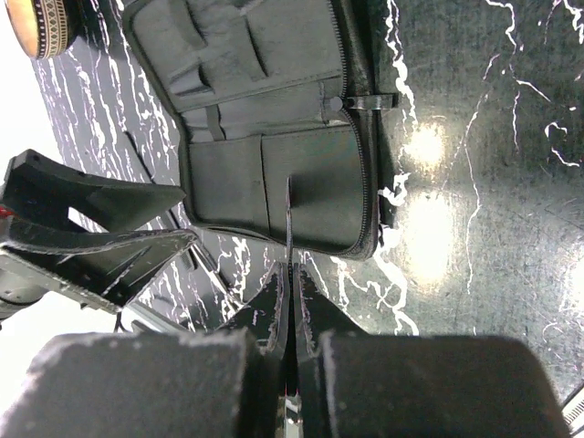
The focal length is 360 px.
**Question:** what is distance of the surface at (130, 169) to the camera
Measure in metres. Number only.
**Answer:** 0.492

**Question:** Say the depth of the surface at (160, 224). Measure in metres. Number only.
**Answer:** 0.482

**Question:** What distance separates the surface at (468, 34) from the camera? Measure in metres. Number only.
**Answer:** 0.175

